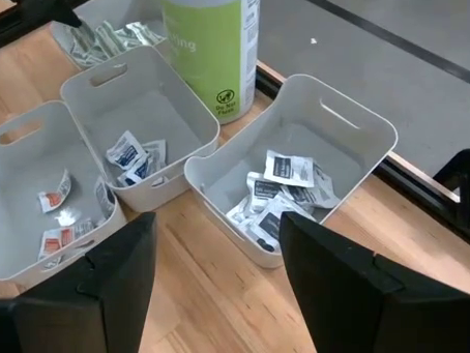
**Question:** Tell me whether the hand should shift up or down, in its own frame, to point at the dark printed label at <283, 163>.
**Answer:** Go down.

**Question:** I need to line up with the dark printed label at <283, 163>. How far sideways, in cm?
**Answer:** Estimate: 9.9 centimeters right.

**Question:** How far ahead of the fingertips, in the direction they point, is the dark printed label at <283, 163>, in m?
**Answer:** That'd be 0.283 meters.

